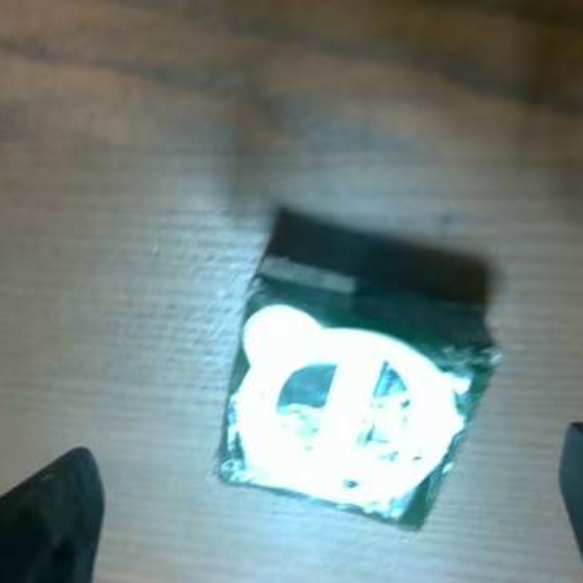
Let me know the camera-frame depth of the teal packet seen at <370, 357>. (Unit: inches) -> 4.9 in
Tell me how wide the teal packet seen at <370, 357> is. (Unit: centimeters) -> 5.9 cm
